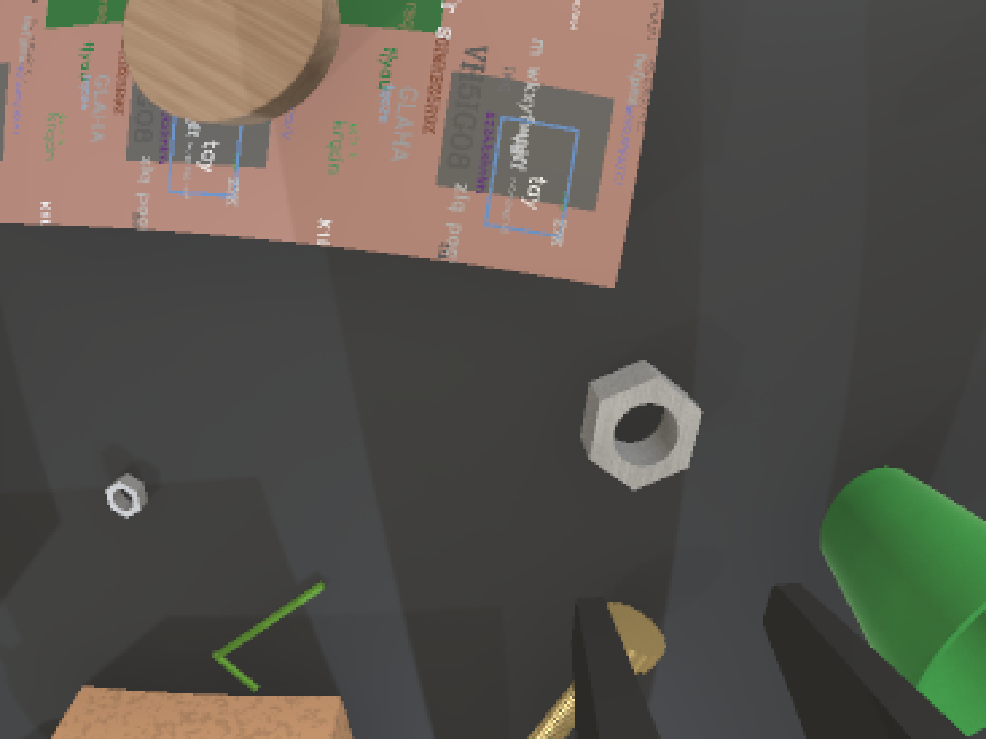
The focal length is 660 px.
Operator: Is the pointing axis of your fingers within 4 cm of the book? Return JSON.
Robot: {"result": false}
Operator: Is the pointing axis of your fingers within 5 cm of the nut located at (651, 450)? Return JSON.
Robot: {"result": true}
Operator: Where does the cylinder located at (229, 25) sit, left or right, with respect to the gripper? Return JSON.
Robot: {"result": "left"}
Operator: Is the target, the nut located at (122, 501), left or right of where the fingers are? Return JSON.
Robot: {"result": "left"}
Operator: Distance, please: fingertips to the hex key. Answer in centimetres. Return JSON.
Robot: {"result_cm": 18.1}
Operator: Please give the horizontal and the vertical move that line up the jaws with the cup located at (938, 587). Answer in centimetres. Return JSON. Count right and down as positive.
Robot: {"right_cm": 9.7, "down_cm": 2.8}
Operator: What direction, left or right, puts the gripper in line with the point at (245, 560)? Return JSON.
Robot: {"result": "left"}
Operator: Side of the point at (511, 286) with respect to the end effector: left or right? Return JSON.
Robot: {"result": "left"}
